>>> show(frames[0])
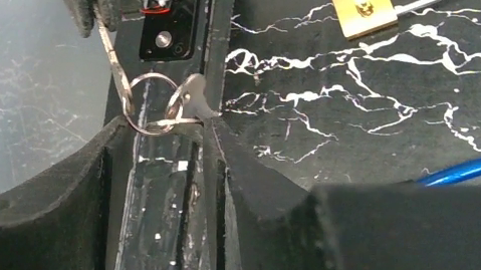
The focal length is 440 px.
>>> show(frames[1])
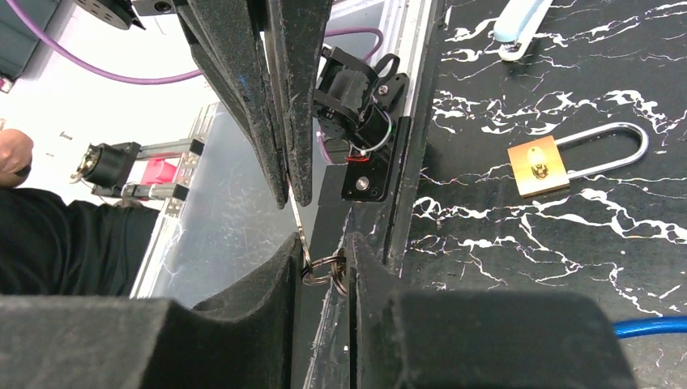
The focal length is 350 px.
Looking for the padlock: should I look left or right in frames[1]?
right
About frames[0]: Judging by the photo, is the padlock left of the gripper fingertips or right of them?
right
